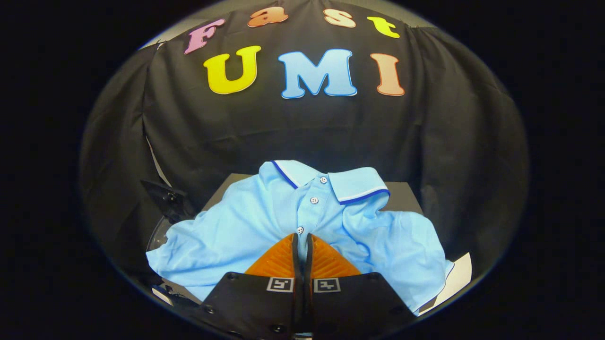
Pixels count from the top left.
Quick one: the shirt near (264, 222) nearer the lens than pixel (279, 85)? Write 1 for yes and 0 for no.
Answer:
1
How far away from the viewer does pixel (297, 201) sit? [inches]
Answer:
7.1 in from the camera.
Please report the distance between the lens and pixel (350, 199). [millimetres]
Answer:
Maybe 161 mm.
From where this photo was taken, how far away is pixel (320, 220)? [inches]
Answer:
Roughly 6.3 in from the viewpoint.
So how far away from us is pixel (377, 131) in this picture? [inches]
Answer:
The camera is 28.5 in from pixel (377, 131).
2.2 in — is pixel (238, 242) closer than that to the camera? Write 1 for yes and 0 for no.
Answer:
0
